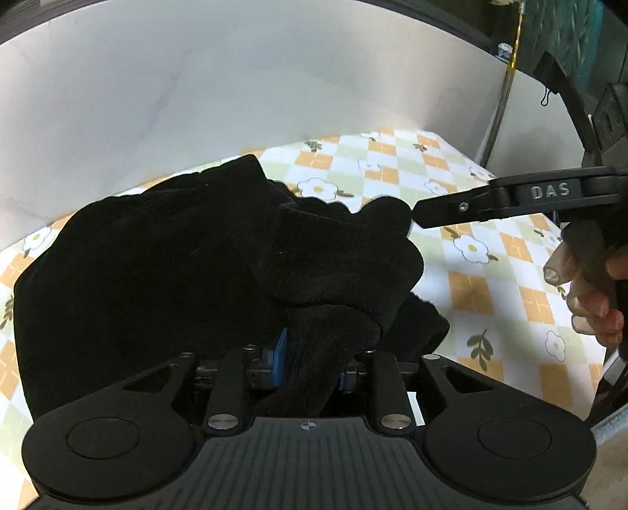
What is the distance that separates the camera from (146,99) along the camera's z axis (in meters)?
0.257

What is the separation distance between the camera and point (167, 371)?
0.282ft

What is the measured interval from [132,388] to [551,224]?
0.669m

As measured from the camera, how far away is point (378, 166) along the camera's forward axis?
18.92 inches

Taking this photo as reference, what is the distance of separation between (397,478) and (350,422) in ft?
0.065

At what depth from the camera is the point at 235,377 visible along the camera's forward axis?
3.19 inches

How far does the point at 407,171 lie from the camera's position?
19.03 inches

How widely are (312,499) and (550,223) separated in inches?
25.52

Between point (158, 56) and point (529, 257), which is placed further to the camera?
point (529, 257)

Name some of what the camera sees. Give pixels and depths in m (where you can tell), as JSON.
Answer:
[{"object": "black knit pants", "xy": [165, 267]}, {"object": "checkered flower tablecloth", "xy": [490, 290], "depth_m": 0.315}]

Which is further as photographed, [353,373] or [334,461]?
[353,373]

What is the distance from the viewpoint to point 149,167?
0.325 metres

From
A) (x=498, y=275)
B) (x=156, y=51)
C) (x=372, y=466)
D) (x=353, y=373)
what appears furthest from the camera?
(x=498, y=275)

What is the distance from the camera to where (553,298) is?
1.033 feet

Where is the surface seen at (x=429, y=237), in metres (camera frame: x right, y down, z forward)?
(0.155, -0.037, 0.370)

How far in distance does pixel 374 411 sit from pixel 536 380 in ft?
0.977

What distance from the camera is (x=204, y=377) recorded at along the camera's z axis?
88 mm

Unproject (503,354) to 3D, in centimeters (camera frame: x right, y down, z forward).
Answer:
(20.4, 9.6, 25.4)
